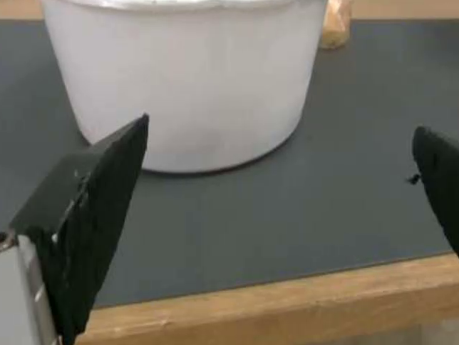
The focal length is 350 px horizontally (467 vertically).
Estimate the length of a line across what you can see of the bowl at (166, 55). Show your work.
Physical span ≈ 17.8 cm
Opposite edges: (54, 51), (314, 61)
Span in pixels = √((314 - 54)² + (61 - 51)²) = 260 px
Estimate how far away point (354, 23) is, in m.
0.533
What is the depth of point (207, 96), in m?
0.214
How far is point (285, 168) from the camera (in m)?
0.250
